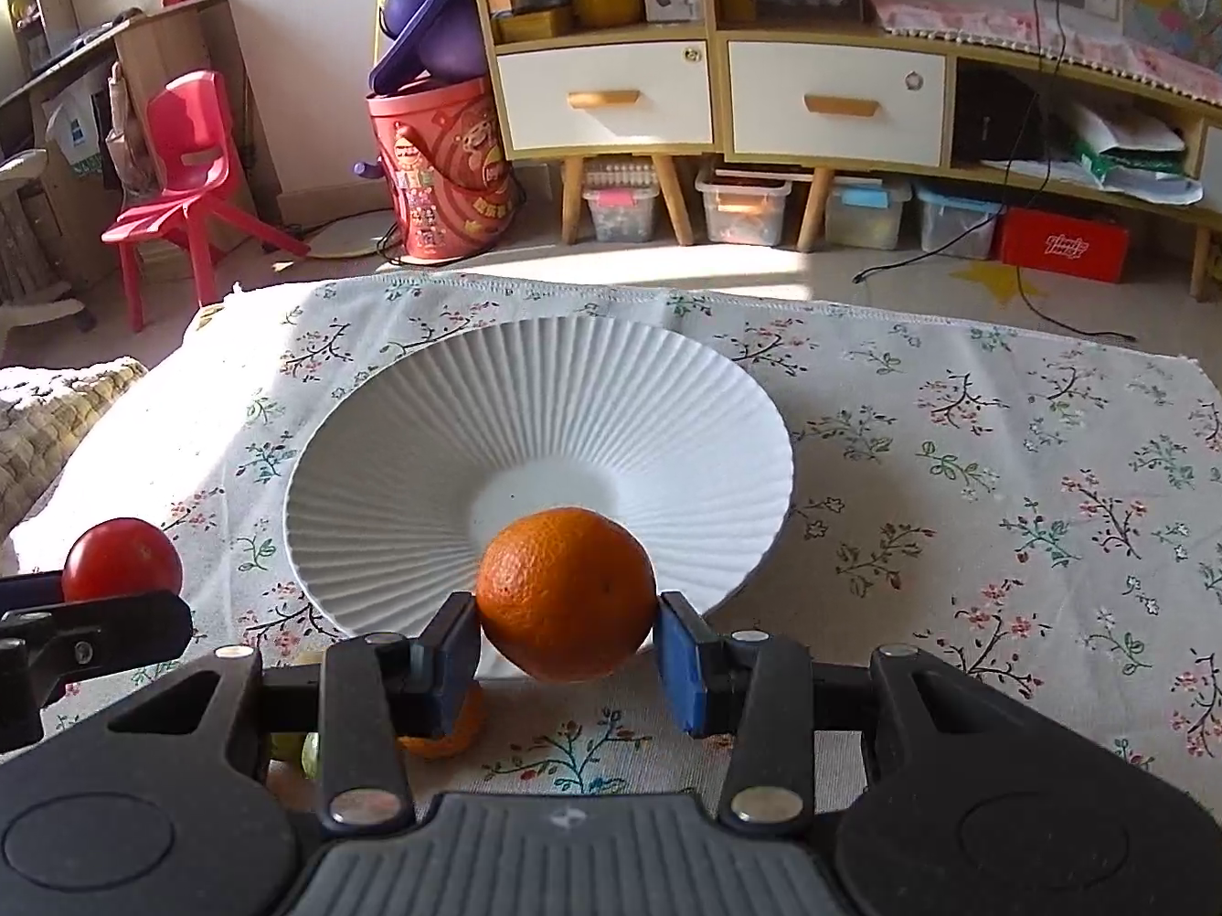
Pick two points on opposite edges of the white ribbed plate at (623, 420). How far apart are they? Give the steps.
Physical size ≈ 21.0 cm
Edge pixels: (287, 490), (790, 451)
Apparent size = √((790 - 287)² + (490 - 451)²) = 505 px
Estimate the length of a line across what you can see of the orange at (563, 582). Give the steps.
Physical size ≈ 3.6 cm
Edge pixels: (546, 511), (587, 679)
Apparent size = √((587 - 546)² + (679 - 511)²) = 173 px
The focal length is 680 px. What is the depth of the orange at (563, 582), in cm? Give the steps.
Depth = focal length · physical size / apparent size = 680 · 3.6 / 173 = 14.2 cm
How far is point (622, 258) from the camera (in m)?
1.215
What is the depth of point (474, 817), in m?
0.055
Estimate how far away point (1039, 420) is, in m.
0.312
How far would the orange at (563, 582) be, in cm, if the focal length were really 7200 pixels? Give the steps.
Depth = focal length · physical size / apparent size = 7200 · 3.6 / 173 = 149.8 cm
